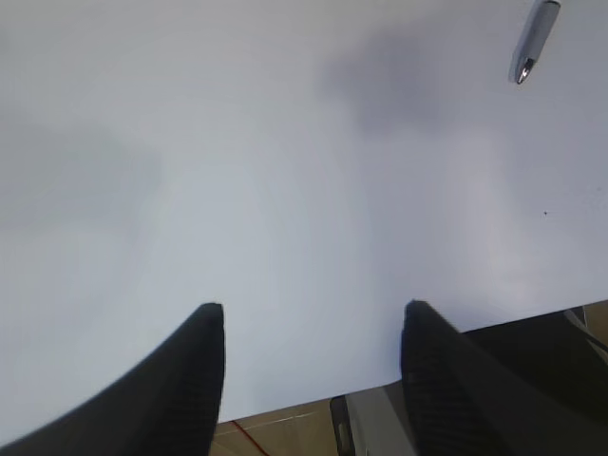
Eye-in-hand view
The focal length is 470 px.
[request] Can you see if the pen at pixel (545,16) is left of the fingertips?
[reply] no
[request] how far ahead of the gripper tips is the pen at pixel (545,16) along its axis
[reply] 0.236 meters
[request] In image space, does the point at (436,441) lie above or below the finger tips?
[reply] below
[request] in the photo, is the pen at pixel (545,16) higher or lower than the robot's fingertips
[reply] higher
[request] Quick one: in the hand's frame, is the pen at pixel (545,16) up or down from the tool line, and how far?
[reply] up: 0.081 meters
